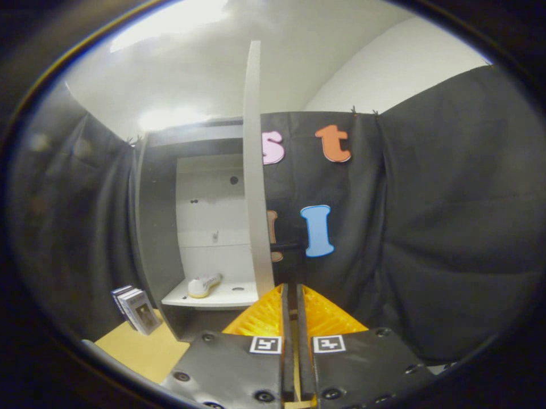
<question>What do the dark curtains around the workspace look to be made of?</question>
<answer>They look to be made of fabric.</answer>
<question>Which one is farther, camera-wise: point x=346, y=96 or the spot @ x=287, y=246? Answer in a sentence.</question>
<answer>My answer is point x=346, y=96.</answer>
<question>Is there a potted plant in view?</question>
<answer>No, there's no potted plant in view.</answer>
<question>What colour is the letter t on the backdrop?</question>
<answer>The letter t is orange.</answer>
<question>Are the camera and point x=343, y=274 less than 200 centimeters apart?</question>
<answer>yes</answer>
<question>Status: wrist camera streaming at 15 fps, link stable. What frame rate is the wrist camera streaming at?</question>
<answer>15 fps</answer>
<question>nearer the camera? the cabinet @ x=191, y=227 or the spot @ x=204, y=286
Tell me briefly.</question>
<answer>Going with the spot @ x=204, y=286.</answer>
